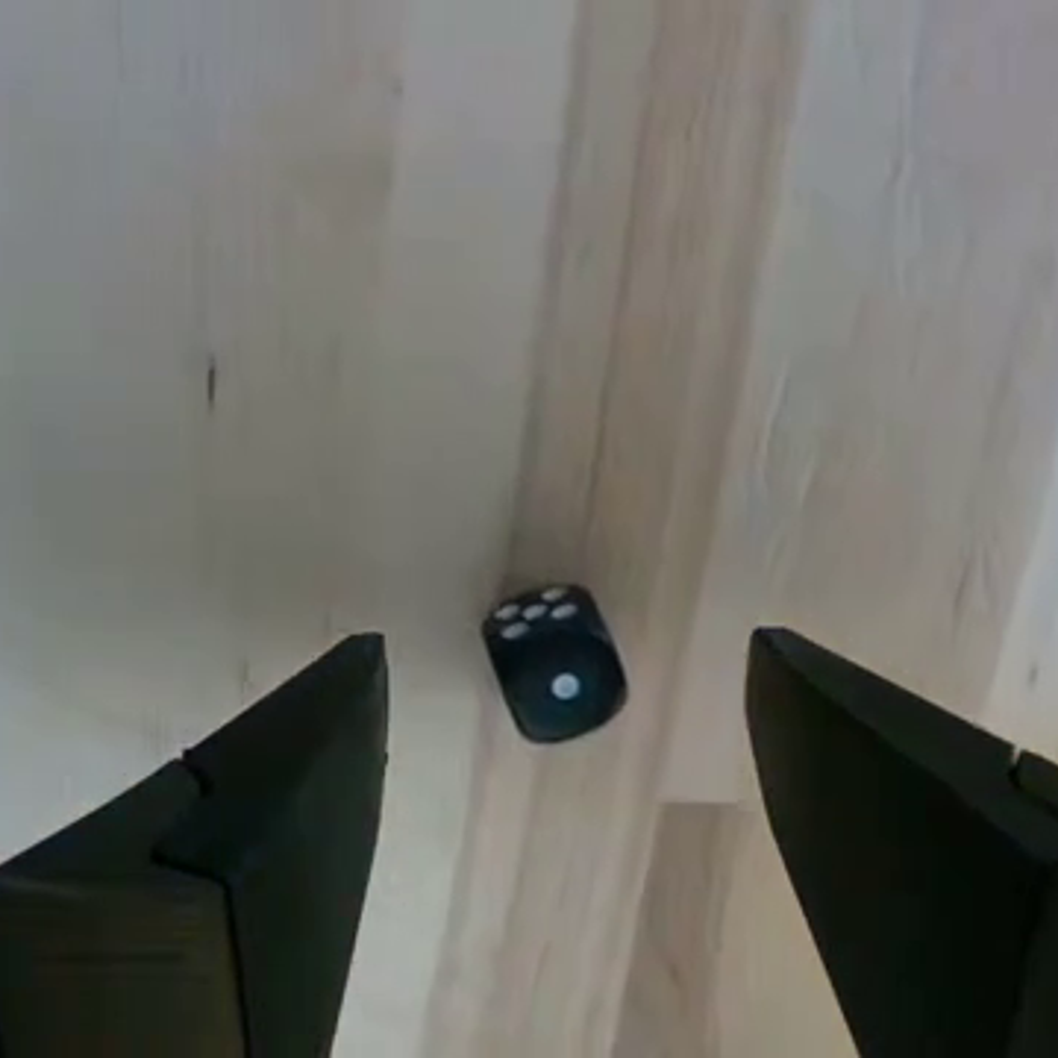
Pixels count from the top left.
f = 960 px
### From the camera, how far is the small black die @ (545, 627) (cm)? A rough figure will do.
11 centimetres

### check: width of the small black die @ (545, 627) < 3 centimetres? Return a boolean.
true

